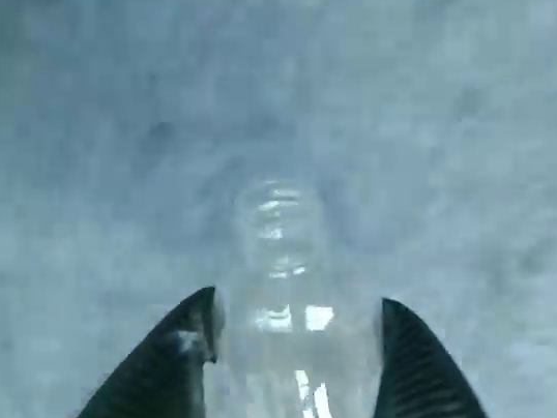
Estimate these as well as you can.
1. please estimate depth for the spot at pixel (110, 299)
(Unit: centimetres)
approx. 15.2 centimetres
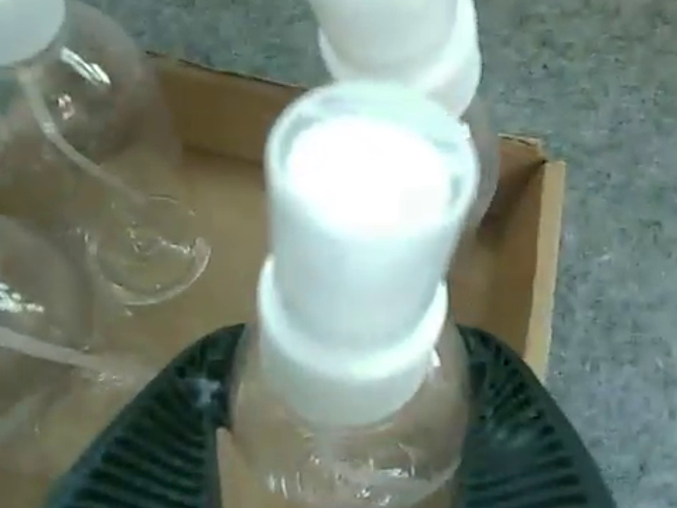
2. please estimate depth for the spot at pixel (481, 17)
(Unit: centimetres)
approx. 23.7 centimetres
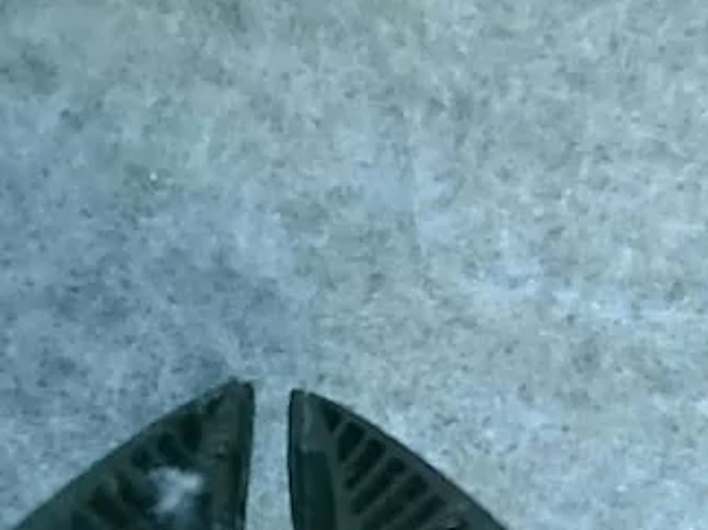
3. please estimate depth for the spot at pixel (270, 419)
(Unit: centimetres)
approx. 13.3 centimetres
